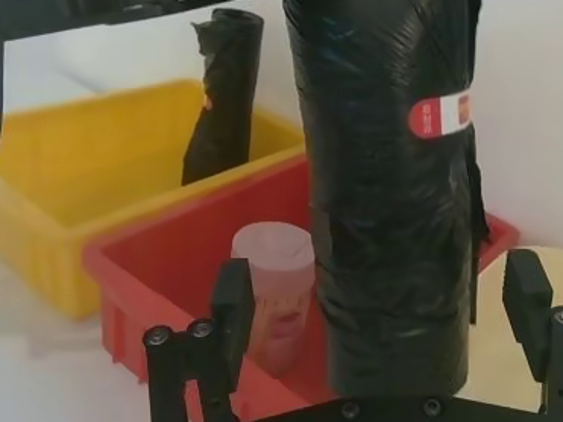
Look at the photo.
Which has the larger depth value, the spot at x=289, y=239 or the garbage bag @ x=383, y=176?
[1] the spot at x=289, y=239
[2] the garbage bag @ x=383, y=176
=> [1] the spot at x=289, y=239
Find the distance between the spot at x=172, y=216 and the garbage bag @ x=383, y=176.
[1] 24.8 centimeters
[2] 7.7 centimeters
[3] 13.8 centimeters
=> [1] 24.8 centimeters
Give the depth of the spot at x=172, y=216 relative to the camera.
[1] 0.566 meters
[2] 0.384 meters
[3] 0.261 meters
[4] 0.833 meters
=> [2] 0.384 meters
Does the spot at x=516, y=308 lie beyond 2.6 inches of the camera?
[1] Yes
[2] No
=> [1] Yes
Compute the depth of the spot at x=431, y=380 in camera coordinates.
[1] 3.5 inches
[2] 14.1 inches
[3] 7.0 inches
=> [3] 7.0 inches
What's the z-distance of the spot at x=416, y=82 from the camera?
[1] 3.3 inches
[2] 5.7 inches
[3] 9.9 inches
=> [2] 5.7 inches
